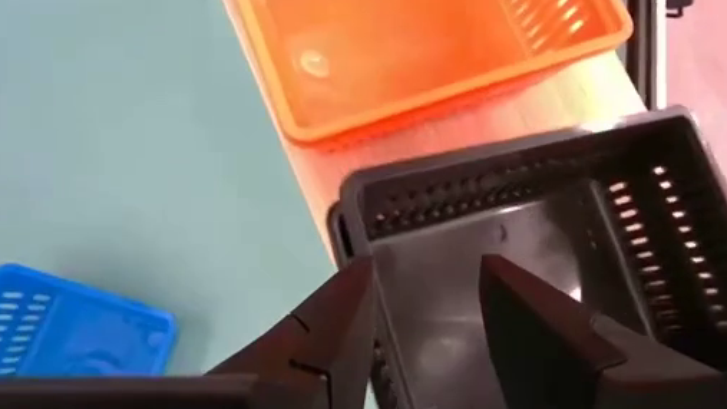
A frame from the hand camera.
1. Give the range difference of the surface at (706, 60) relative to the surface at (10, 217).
100.9 cm
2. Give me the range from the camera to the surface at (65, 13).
39.8 cm
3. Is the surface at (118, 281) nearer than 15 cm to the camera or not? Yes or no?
no
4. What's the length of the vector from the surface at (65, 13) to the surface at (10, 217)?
17.1 cm
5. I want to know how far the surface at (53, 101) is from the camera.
38.2 cm
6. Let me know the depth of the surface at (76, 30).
39.6 cm
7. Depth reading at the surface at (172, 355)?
35.2 cm
